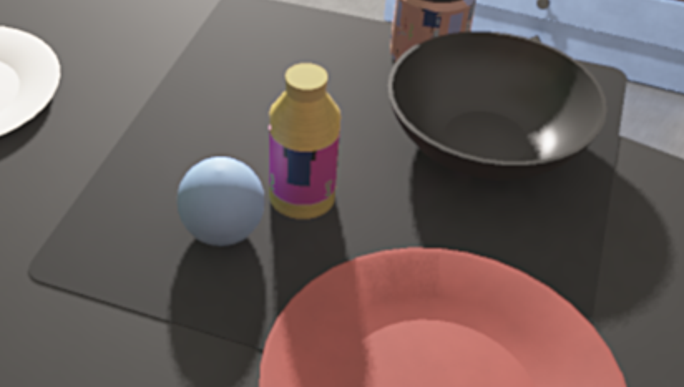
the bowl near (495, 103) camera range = 853 millimeters
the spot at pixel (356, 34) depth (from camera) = 930 millimeters
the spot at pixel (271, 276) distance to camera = 701 millimeters
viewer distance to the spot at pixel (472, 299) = 683 millimeters
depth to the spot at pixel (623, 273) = 727 millimeters
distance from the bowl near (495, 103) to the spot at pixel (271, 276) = 281 millimeters
